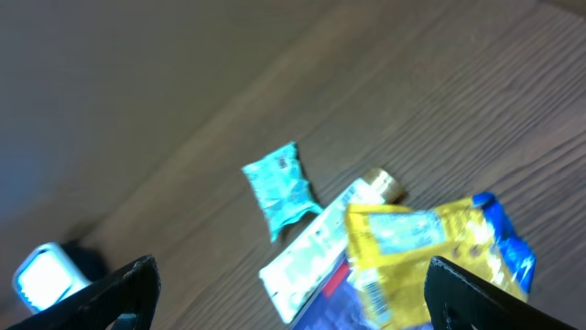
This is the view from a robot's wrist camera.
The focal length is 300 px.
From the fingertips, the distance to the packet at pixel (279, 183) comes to 32.3 centimetres.
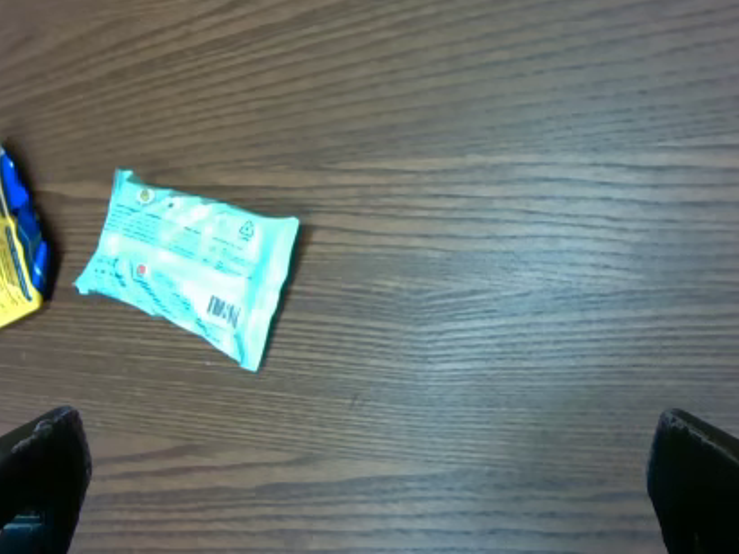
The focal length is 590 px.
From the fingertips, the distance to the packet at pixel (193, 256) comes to 26.0 centimetres.
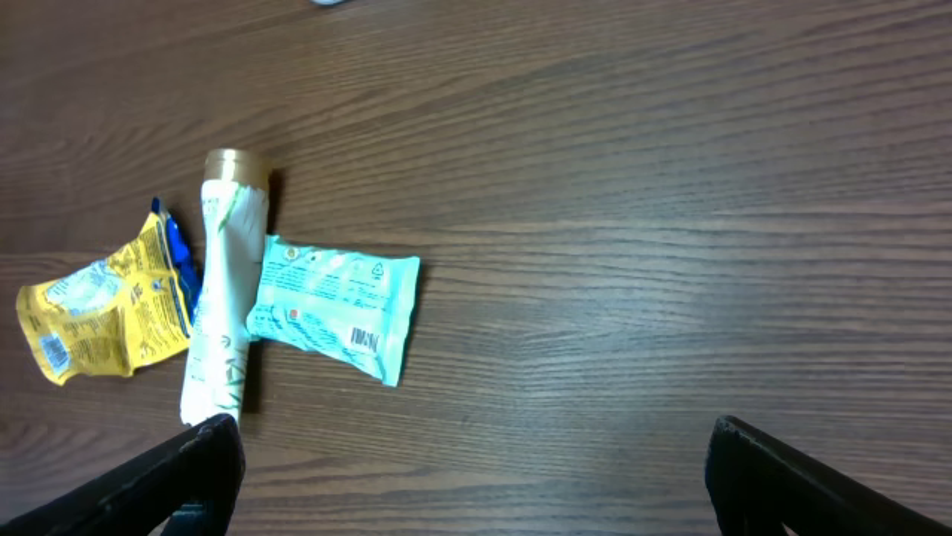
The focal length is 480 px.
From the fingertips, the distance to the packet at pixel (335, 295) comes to 25.8 centimetres.
